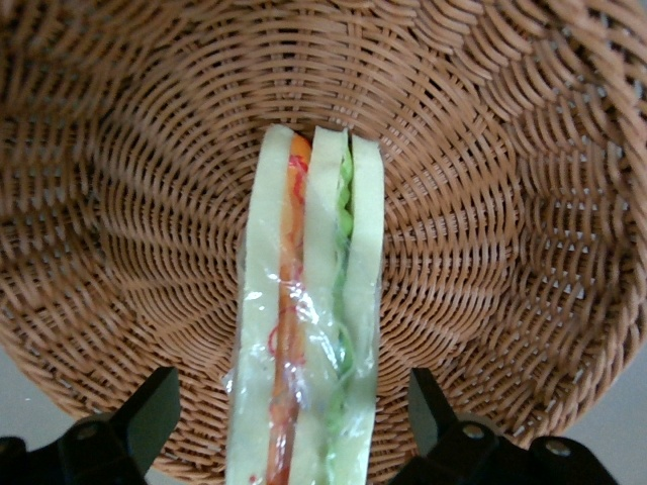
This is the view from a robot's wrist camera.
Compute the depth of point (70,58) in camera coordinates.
approximately 0.150 meters
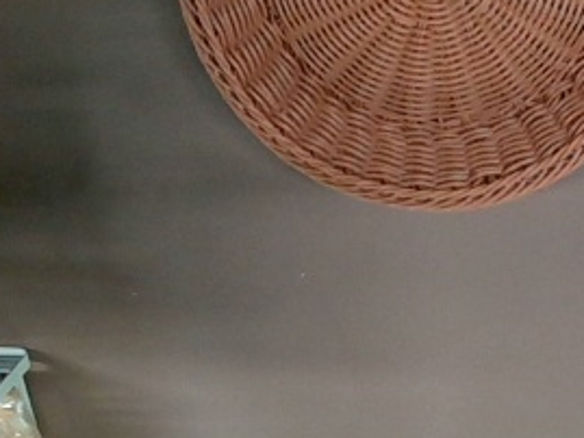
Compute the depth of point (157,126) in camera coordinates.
approximately 0.610 meters
